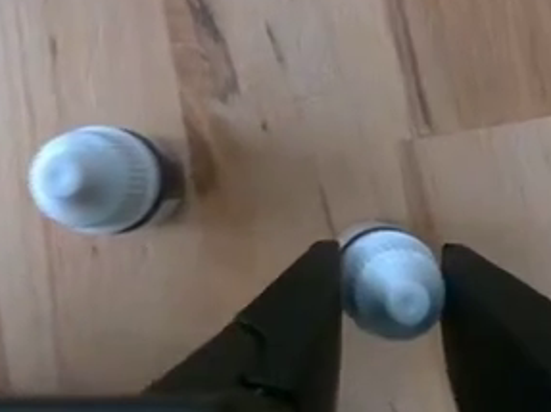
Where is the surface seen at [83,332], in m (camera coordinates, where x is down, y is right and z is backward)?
(0.026, -0.039, -0.136)

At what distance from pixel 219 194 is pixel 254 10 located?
4.1cm

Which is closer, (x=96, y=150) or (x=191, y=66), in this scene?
(x=96, y=150)

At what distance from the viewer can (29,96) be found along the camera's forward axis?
0.445 feet

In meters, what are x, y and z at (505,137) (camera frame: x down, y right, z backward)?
(-0.015, 0.051, -0.133)

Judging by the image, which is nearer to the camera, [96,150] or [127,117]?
[96,150]

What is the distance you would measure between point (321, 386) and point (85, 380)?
0.08 metres

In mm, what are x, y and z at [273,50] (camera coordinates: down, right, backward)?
(-34, 0, -134)

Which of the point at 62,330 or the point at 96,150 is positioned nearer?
the point at 96,150

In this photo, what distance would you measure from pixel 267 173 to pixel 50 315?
5.4 centimetres

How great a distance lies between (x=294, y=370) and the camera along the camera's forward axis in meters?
0.07

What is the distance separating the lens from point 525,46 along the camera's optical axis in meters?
0.13

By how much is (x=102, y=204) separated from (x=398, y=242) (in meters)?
0.05

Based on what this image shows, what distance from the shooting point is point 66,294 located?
0.14 meters

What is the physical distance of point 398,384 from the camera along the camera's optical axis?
13.4cm

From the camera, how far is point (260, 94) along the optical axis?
0.13 m

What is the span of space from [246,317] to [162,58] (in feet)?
0.25

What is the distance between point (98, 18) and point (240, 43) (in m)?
0.03

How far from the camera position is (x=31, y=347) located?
0.448ft

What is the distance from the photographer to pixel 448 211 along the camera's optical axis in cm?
13.3

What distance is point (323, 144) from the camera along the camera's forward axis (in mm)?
134
